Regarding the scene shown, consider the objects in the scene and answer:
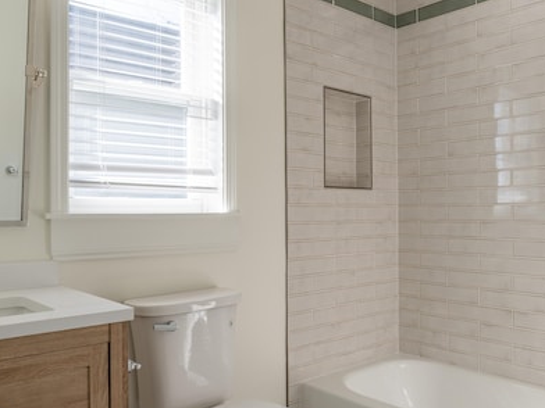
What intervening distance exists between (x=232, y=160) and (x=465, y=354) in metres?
1.58

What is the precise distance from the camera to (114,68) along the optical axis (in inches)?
77.1

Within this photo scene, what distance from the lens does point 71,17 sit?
72.4 inches

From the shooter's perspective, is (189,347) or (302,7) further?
(302,7)

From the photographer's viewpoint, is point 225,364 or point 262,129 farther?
point 262,129

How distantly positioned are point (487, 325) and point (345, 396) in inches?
33.7

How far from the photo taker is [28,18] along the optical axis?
1674 mm

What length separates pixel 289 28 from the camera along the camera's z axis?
2528mm

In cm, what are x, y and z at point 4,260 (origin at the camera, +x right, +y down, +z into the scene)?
(-85, 18, 165)

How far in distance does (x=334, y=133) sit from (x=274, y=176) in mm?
553

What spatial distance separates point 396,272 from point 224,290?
4.43 feet

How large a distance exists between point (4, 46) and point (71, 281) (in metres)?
0.79

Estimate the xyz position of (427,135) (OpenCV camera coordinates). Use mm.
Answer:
(835, -373, 2957)

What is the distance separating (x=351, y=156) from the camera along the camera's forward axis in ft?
9.63

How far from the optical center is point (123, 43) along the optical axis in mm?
1989

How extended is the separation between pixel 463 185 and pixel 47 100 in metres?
2.03

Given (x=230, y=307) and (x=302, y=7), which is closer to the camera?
(x=230, y=307)

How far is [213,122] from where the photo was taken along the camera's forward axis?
2.27 meters

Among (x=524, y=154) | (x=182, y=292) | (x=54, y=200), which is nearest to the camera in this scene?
(x=54, y=200)

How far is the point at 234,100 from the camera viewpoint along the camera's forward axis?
7.54 ft

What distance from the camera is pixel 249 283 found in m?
2.34

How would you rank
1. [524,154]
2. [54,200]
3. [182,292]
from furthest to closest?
[524,154], [182,292], [54,200]

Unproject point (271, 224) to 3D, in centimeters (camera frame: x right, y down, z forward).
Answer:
(-1, 9, 244)
